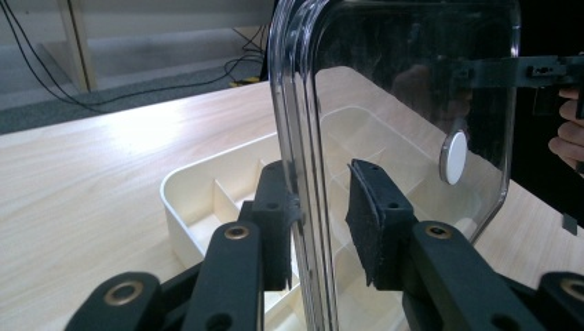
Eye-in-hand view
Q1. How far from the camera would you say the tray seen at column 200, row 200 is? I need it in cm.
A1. About 29.6 centimeters.

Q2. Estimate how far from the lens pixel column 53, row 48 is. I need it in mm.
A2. Roughly 1294 millimeters from the viewpoint.

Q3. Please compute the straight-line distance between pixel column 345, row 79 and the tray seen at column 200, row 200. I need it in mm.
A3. Best guess: 204 millimeters.

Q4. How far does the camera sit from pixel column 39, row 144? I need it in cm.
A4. That's 32.6 centimeters.

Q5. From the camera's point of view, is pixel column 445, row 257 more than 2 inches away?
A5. Yes

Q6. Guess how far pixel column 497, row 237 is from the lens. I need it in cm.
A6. Approximately 41.6 centimeters.

